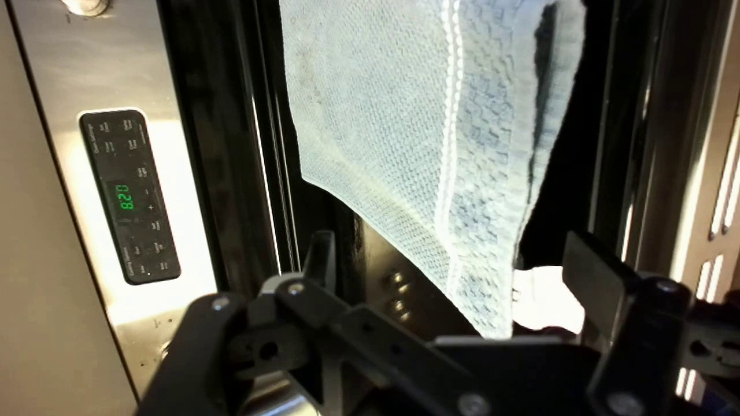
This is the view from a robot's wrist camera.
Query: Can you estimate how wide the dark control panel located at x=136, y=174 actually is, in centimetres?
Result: 7.6
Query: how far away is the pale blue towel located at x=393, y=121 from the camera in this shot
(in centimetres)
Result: 29.6
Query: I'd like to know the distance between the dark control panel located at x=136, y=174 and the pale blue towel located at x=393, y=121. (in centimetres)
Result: 43.0
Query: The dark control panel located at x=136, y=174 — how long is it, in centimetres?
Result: 24.3
